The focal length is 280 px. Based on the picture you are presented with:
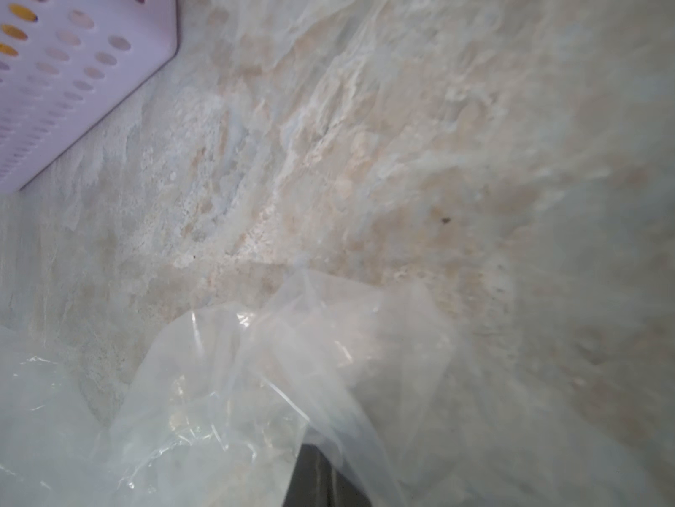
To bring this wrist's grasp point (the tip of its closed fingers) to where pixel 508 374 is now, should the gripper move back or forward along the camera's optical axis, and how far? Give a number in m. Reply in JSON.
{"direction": "back", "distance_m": 0.018}

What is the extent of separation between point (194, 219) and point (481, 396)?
5.54 inches

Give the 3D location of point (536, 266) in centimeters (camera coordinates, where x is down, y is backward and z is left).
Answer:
(0.3, -7.3, -4.9)

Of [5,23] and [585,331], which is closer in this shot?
[585,331]

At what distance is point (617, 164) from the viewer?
0.223 ft

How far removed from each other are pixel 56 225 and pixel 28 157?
2.17 inches

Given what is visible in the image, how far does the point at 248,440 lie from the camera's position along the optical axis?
0.361 ft

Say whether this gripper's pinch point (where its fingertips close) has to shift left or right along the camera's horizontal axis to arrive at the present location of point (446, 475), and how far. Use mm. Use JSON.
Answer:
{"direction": "right", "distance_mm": 34}

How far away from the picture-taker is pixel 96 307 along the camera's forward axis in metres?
0.193

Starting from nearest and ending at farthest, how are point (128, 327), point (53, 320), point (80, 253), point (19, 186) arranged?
1. point (128, 327)
2. point (80, 253)
3. point (53, 320)
4. point (19, 186)

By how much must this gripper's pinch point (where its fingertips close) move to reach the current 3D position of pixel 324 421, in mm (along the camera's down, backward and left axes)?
(-4, 2, 1)

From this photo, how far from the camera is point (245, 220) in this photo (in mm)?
125

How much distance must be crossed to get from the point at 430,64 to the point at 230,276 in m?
0.107

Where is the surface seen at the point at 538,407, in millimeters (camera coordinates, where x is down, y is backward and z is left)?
(35, -70, -49)

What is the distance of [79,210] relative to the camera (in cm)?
21.5

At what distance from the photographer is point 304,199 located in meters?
0.110

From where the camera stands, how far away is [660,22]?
0.067 meters

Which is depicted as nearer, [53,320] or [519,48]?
[519,48]

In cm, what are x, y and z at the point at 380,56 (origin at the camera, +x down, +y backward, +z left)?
(-6.0, -9.8, -1.4)

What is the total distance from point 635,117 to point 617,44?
0.65 inches

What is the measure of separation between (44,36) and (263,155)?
0.122 m

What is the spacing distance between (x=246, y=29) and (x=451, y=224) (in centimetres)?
12.3

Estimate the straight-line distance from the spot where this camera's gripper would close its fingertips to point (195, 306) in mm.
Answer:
88

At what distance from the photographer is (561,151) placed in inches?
2.88

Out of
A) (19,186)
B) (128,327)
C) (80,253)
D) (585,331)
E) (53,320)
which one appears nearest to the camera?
(585,331)

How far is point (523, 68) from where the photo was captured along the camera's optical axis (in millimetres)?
78

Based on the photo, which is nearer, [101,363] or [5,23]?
[5,23]
